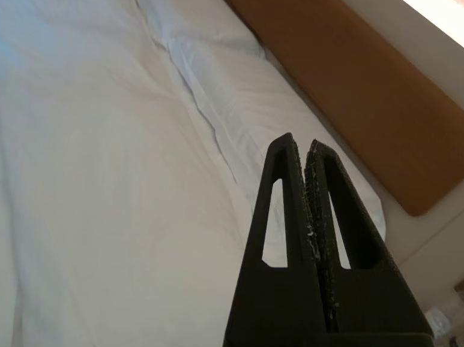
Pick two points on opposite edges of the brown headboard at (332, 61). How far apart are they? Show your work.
True size ≈ 32.3 cm
Endpoints: (302, 88), (371, 27)
Apparent size = √((371 - 302)² + (88 - 27)²) = 92 px
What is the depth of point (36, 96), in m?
0.806
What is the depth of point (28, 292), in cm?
52.7
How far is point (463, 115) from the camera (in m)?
1.013
